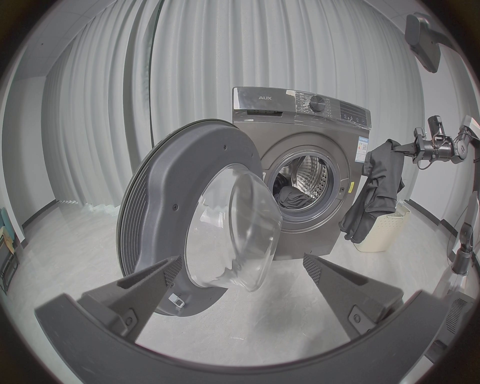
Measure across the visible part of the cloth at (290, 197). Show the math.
True size ≈ 16.2 cm
Opposite edges: (279, 191), (304, 206)
Size in pixels = √((304 - 279)² + (206 - 191)²) = 29 px
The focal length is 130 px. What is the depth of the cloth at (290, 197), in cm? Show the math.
Depth = focal length · true size / size in pixels = 130 · 16.2 / 29 = 72.6 cm
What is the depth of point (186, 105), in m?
0.84
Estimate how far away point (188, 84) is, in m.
0.77
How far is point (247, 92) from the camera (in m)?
0.38
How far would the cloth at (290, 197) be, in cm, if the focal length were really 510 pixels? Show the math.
Depth = focal length · true size / size in pixels = 510 · 16.2 / 29 = 284.9 cm
